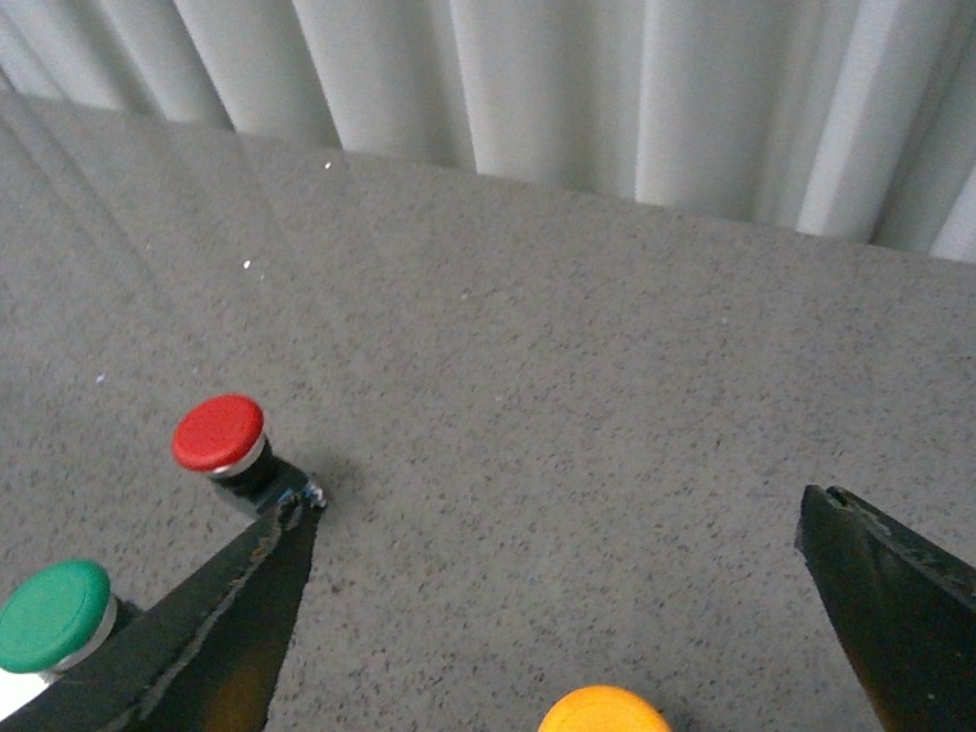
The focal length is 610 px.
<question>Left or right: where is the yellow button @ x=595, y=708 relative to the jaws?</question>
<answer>right</answer>
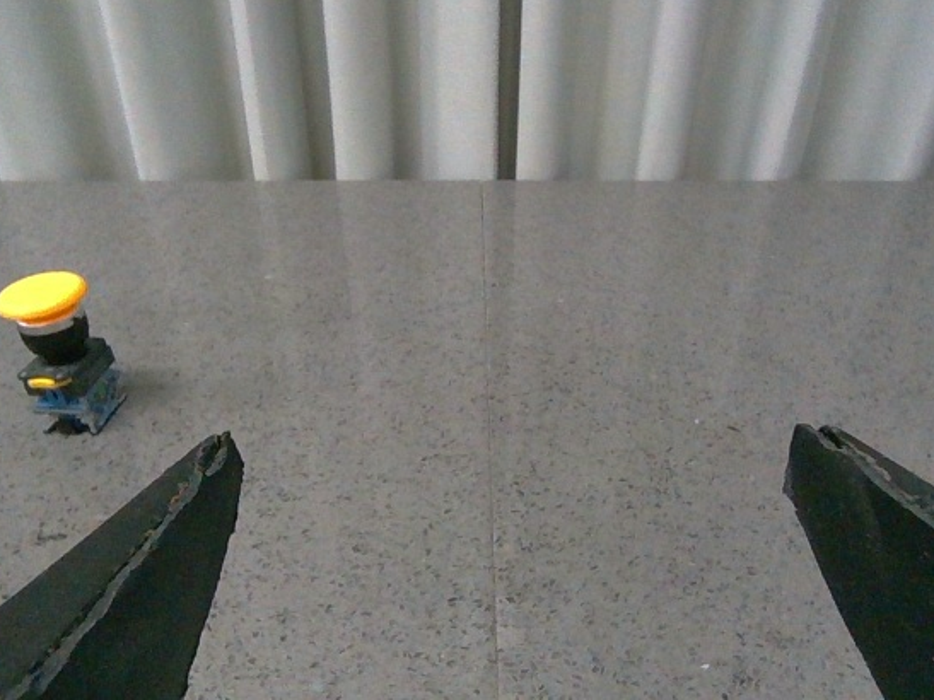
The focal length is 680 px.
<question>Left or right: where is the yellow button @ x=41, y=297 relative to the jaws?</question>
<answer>left</answer>
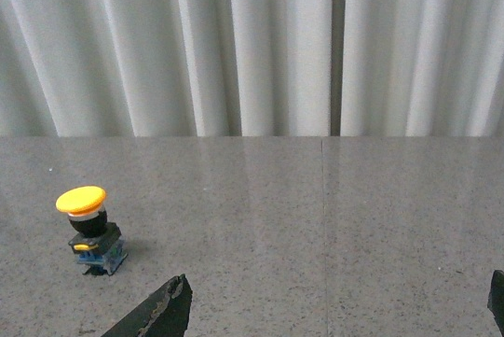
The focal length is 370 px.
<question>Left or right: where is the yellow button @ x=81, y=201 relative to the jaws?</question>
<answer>left</answer>
